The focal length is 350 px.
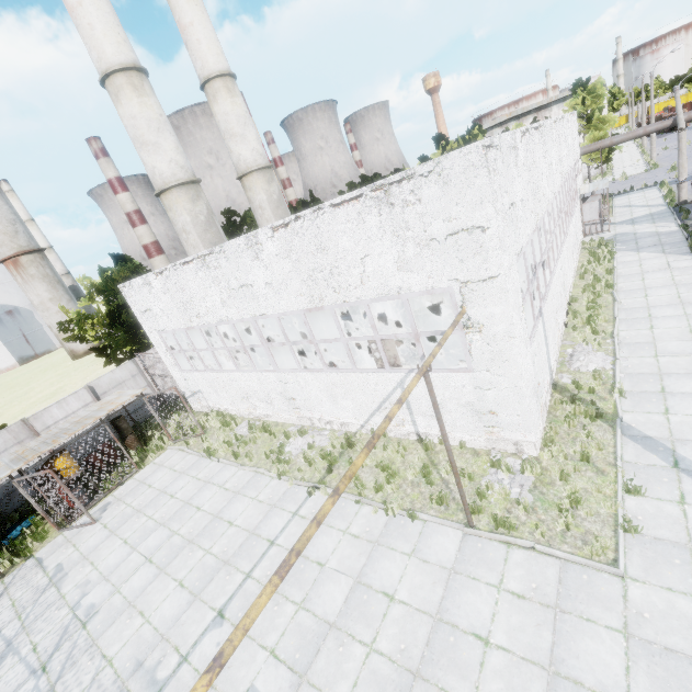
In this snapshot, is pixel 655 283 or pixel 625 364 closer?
pixel 625 364

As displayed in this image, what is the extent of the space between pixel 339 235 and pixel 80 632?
42.5 ft

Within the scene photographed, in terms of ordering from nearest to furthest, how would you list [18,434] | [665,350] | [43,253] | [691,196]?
[665,350]
[18,434]
[691,196]
[43,253]

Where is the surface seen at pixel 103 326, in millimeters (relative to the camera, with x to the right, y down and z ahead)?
(-17050, -1397, 24769)

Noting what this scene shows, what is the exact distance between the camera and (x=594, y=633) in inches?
235

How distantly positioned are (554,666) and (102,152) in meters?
104

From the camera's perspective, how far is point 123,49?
19.5 m

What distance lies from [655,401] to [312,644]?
426 inches

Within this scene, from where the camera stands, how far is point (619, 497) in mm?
7718

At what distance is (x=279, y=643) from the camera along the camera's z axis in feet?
24.9

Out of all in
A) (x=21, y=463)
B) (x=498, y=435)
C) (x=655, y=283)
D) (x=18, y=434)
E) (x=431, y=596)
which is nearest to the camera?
(x=431, y=596)

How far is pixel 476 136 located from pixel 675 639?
125 ft

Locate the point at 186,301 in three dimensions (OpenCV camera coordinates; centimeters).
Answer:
(-691, -196, 1529)

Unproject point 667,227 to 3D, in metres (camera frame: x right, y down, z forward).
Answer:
(19.34, -7.14, 21.04)

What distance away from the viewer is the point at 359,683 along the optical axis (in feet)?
21.3

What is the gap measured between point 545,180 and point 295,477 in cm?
1394

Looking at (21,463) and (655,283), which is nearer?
(21,463)

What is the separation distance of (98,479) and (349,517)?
13.9 meters

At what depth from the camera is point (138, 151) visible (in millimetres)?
21182

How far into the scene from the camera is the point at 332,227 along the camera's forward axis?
9.47 m

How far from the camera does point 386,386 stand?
37.3ft

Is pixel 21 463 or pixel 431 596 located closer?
pixel 431 596

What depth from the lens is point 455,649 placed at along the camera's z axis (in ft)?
21.1
